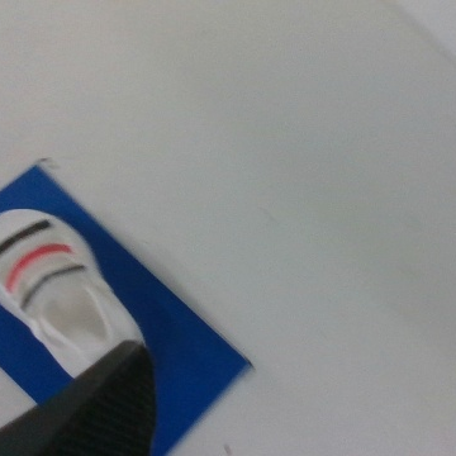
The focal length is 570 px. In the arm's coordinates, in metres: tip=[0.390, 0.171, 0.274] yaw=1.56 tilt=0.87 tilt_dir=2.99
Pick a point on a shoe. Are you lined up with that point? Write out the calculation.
Shoe: at (48, 285)
Where the gripper would land, going straight down: below the picture
Gap right in the picture ≈ -0.116 m
Gap up in the picture ≈ 0.100 m
Picture right, in the arm's axes = (cos(yaw), sin(yaw)) = (cos(1.56), sin(1.56)) = (0.011, 1.000)
Picture up, in the arm's axes = (-sin(yaw), cos(yaw)) = (-1.000, 0.011)
Move = gap right × picture right + gap up × picture up = -0.116 × (0.011, 1.000) + 0.100 × (-1.000, 0.011) = (-0.101, -0.115) m
New position = tip + move = (0.390, 0.171) + (-0.101, -0.115) = (0.289, 0.056) m
Length of the move = √((-0.101)² + (-0.115)²) = 0.153 m
Lined up (within 0.02 m)? 0.153 ≥ 0.02, so no
